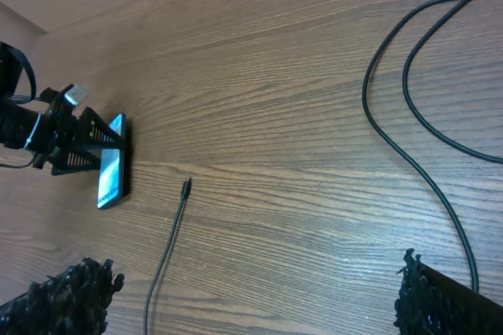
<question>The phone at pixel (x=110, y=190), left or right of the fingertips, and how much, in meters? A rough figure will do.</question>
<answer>Left by 0.24 meters</answer>
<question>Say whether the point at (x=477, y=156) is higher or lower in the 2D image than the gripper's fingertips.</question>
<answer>Higher</answer>
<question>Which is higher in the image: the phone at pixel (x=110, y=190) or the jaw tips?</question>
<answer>The phone at pixel (x=110, y=190)</answer>
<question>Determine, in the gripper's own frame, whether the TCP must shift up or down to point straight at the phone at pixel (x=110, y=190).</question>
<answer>Down</answer>
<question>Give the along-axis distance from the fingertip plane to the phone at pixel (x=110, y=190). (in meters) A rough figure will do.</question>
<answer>0.34 meters</answer>
